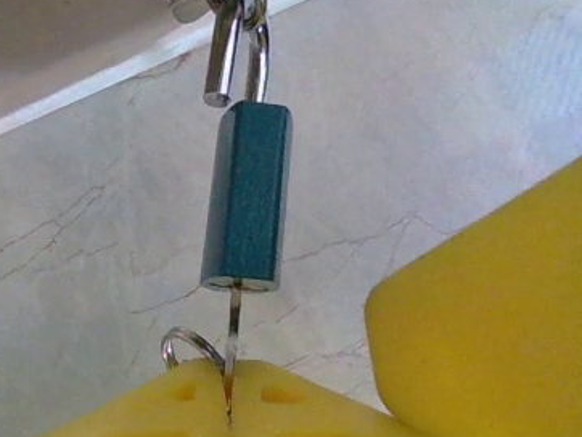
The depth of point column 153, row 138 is 5.6 in.
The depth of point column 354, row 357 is 6.5 in.
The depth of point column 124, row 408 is 3.0 in.
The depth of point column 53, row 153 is 4.9 in.
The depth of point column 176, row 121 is 5.9 in.
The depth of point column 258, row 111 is 3.4 in.
